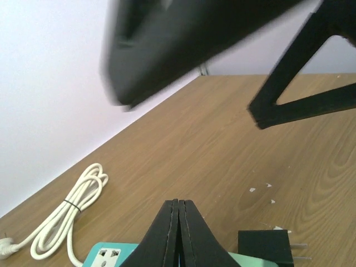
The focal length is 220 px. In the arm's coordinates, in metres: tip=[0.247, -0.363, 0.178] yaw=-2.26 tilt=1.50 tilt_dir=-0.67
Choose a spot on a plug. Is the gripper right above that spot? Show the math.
Plug: pixel (266, 248)
Going straight down, the gripper lands at: (179, 213)
Offset right in the picture ≈ 0.039 m
Offset up in the picture ≈ 0.055 m (measured in the arm's xy plane; from this camera angle, the point appears below the landing spot)
Picture right, in the arm's axes = (cos(yaw), sin(yaw)) = (cos(-2.26), sin(-2.26)) = (-0.636, -0.772)
Picture up, in the arm's axes = (-sin(yaw), cos(yaw)) = (0.772, -0.636)
Move = offset right × picture right + offset up × picture up = 0.039 × (-0.636, -0.772) + 0.055 × (0.772, -0.636) = (0.018, -0.065) m
Target = tip + move = (0.247, -0.363) + (0.018, -0.065) = (0.265, -0.428) m
Length of the move = √(0.018² + (-0.065)²) = 0.067 m
Lined up (within 0.02 m)? 0.067 ≥ 0.02, so no
